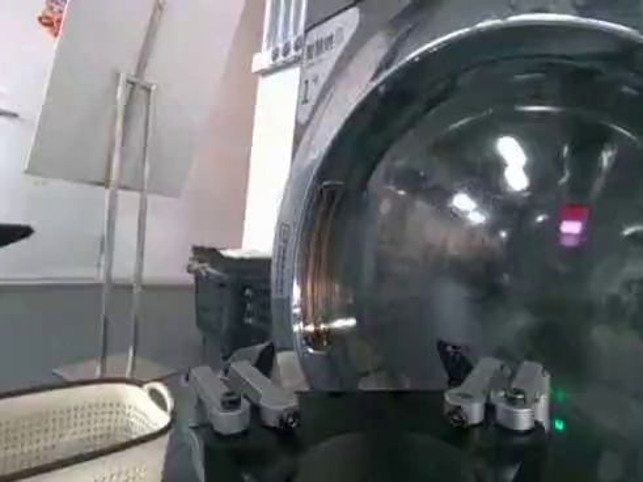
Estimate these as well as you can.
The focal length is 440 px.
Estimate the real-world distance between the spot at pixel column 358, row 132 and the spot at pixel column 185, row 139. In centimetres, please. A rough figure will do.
136 cm
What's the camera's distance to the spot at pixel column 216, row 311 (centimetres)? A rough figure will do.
180 cm
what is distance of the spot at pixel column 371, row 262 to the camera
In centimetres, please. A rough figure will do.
51 cm
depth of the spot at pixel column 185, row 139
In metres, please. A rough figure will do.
1.68 m
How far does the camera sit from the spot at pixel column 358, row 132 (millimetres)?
470 mm
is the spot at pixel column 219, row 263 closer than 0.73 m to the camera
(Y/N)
N
